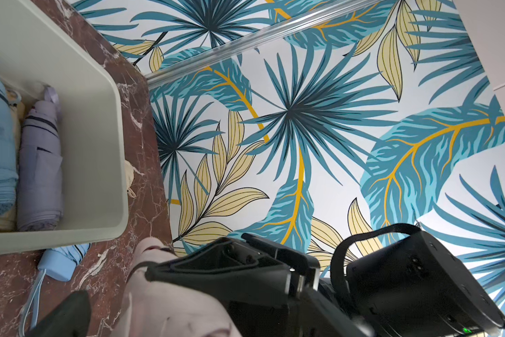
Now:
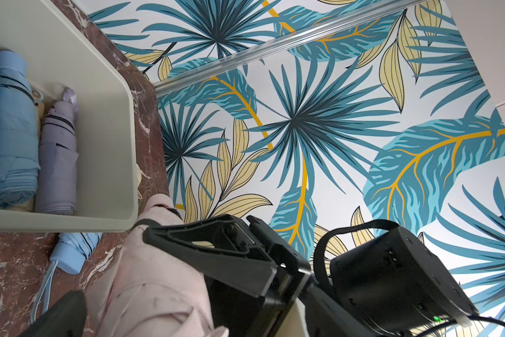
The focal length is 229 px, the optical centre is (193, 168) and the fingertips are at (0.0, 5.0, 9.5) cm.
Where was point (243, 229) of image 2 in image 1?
[244, 245]
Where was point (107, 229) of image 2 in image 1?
[96, 239]
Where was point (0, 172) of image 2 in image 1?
out of view
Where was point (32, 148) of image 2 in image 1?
[8, 155]
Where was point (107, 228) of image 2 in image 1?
[96, 238]
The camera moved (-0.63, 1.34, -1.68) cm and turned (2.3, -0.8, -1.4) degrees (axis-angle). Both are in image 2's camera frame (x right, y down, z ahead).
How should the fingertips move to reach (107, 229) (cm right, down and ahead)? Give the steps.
Match in image 1: (96, 239)
Lens distortion: small
Without the rotation = (96, 239) rotated by (-2.3, 0.8, 1.4) degrees = (97, 246)
Disparity in y = 246 - 229 = 17 px
Pixels from centre = 246 - 168 = 78 px
Depth = (focal length × move down - pixels from centre × move ahead) / disparity = (229 × 1.34 - 78 × (-1.68)) / 17 = (306.86 - (-131.04)) / 17 = 437.9 / 17 = 25.8 cm
Right of the camera ≈ -9.6 cm
Down from the camera ≈ 6.4 cm
From the fingertips = (right, down, depth) - fingertips = (-9.6, 6.4, 25.8) - (0.0, 5.0, 9.5) = (-9.6, 1.4, 16.3) cm
If I closed now, would that point be between the fingertips? no
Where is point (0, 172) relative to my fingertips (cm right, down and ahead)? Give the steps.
Match in image 1: out of view, so can't triangulate
Estimated depth ≈ 21.1 cm
Right of the camera = (x - centre x) × depth / focal length = (0 - 193) × 21.1 / 229 = -17.8 cm
Down from the camera = (y - centre y) × depth / focal length = (172 - 168) × 21.1 / 229 = 0.4 cm
From the fingertips = (right, down, depth) - fingertips = (-17.8, 0.4, 21.1) - (0.0, 5.0, 9.5) = (-17.8, -4.6, 11.6) cm
If I closed now, would that point be between the fingertips? no
